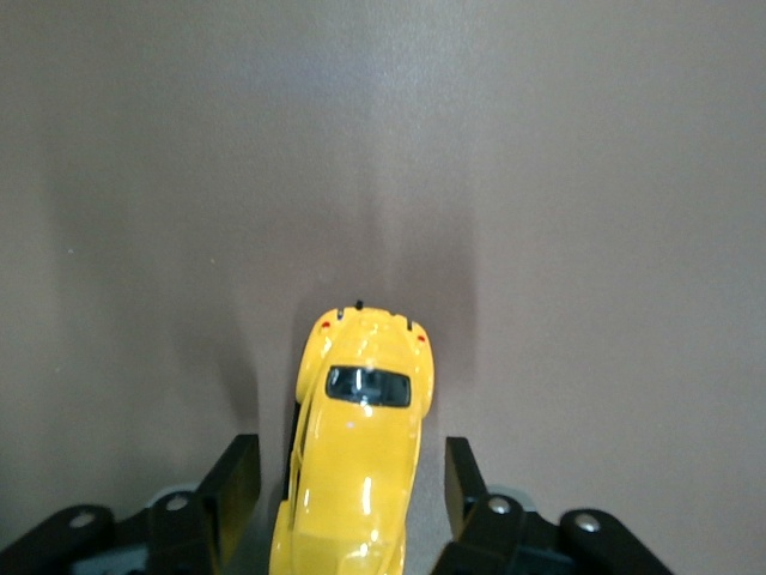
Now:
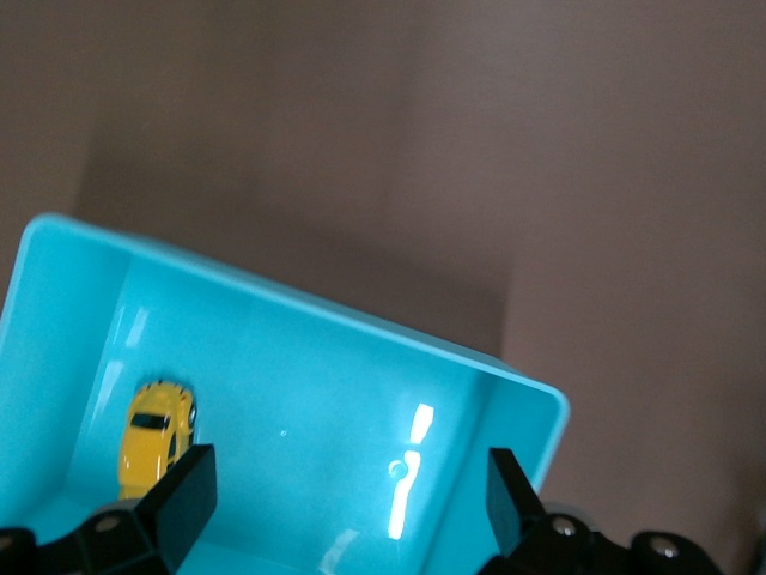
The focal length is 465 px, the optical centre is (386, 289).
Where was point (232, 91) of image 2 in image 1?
out of view
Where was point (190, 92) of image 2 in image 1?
out of view
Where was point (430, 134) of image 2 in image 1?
[70, 283]
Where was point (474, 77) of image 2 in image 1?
[133, 140]
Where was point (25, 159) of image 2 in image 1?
out of view
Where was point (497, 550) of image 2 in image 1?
on the gripper
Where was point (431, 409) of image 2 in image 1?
out of view
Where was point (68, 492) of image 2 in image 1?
out of view
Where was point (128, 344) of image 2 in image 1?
out of view
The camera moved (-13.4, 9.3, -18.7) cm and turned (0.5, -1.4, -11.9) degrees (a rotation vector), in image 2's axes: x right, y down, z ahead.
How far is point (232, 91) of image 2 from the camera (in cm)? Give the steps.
Same point in image 1: out of view, so can't triangulate
Depth ≈ 33.6 cm
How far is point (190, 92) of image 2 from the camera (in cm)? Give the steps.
Same point in image 1: out of view, so can't triangulate
Depth ≈ 33.5 cm
